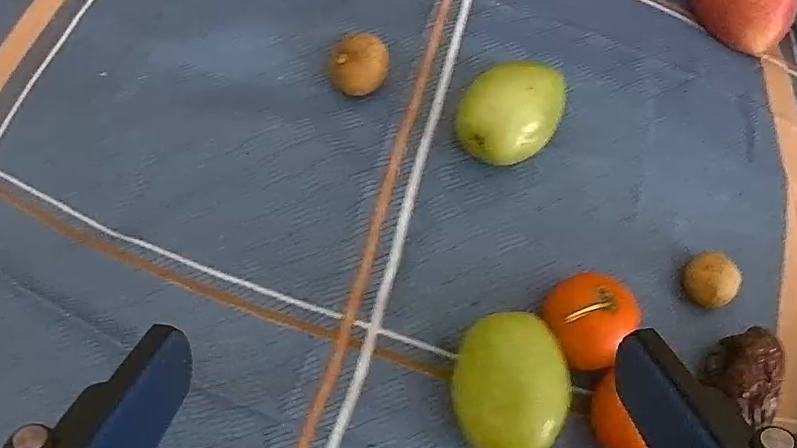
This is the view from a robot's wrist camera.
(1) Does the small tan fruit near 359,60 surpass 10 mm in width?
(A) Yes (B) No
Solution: A
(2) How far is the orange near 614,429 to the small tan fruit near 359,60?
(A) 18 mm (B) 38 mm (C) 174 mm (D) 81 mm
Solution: C
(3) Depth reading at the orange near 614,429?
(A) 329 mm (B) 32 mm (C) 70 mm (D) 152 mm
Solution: D
